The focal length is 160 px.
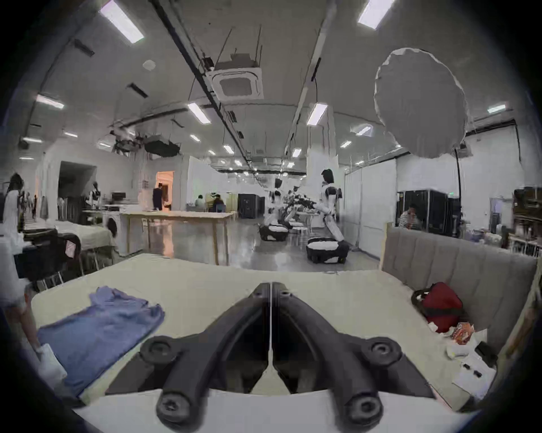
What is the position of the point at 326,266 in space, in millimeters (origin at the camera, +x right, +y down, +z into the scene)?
(868, 782, 2330)

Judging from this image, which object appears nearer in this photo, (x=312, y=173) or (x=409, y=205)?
(x=409, y=205)

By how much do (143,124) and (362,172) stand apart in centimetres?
883.0

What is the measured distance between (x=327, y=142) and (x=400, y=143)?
17.592 ft

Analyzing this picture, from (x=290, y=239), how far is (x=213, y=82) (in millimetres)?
4058

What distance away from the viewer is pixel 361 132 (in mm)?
6467

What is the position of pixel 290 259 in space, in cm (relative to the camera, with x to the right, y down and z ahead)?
(33.5, 74.1, 268.6)

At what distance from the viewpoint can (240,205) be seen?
8.119 meters

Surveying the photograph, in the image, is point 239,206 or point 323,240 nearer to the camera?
point 323,240

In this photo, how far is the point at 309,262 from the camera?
2.523m

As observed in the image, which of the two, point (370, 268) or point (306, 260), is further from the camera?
point (306, 260)

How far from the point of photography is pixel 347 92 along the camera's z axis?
410.0cm

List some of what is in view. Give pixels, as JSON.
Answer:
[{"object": "blue short-sleeved shirt", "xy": [100, 325]}, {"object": "grey padded headboard", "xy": [456, 263]}, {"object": "red bag", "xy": [439, 304]}]

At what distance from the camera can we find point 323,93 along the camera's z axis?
445.7cm

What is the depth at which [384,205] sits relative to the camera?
236.6cm

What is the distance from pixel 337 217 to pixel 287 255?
1135mm

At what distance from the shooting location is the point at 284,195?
4.118m

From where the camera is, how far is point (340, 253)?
92.34 inches
